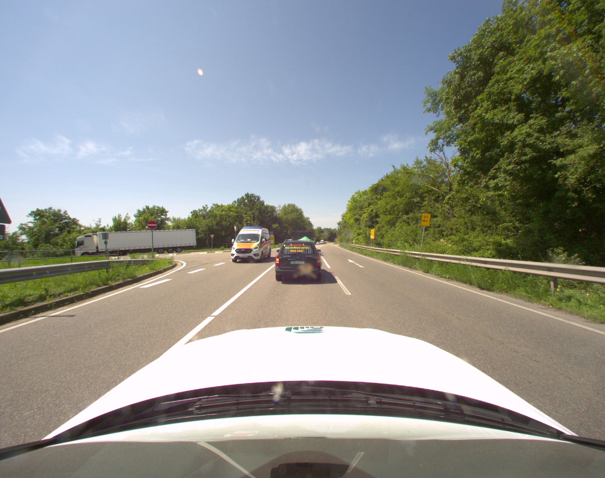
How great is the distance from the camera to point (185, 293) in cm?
668

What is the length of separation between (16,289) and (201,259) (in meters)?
12.9

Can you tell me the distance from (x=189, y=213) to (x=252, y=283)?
55896mm

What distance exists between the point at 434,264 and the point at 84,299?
11918 millimetres

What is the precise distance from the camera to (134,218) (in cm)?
4738

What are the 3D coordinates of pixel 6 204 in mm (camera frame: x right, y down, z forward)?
(-6178, -703, 4897)

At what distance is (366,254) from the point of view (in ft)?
68.5

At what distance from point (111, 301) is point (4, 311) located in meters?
1.65

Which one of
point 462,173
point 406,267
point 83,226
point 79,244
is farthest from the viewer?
point 83,226

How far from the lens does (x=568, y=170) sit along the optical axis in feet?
21.9

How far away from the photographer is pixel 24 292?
5616 millimetres

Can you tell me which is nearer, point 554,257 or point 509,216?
point 554,257

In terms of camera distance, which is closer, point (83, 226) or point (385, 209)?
point (385, 209)

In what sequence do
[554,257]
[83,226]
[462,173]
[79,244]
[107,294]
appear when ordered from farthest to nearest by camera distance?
1. [83,226]
2. [79,244]
3. [462,173]
4. [554,257]
5. [107,294]

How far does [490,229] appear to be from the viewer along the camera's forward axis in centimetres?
1258

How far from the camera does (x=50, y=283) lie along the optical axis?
7.03m

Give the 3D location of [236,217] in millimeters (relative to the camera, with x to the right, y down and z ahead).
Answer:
(-16945, -5418, 60035)

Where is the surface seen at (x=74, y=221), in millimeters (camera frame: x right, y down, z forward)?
(-46618, -3538, 48031)

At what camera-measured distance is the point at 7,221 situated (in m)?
4.92

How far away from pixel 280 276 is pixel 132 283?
522 cm

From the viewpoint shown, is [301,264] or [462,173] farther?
[462,173]

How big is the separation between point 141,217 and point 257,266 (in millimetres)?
47432

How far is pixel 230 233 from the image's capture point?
5627cm
